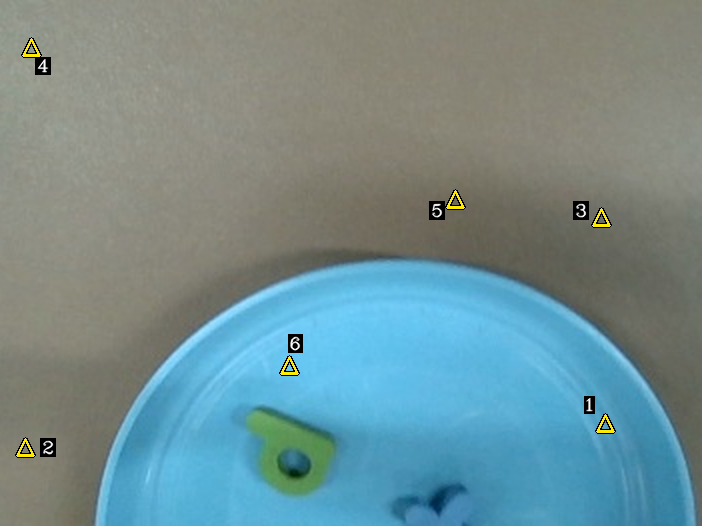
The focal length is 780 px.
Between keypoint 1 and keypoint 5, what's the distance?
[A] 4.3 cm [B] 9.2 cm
B
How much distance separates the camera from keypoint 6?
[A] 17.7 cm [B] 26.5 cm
B
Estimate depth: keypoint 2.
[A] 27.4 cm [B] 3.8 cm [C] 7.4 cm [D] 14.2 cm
A
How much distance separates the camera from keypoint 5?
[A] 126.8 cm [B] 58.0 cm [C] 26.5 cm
C
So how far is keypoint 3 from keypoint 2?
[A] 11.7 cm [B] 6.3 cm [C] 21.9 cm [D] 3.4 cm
C
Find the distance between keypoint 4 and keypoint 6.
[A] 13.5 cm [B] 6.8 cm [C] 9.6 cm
A
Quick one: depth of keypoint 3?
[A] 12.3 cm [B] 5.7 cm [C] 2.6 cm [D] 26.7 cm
D
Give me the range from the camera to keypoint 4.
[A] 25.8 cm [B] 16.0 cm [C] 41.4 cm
A
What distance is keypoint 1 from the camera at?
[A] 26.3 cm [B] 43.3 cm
A
